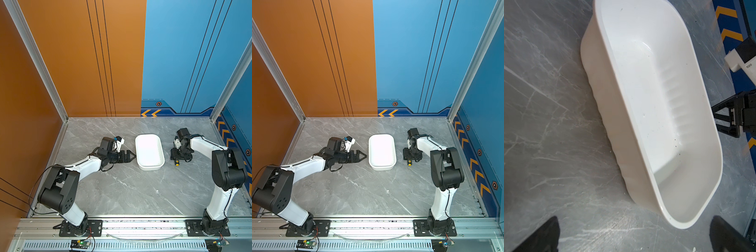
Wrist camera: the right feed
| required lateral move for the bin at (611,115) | Left. |
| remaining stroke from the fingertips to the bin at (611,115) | 9 centimetres. |
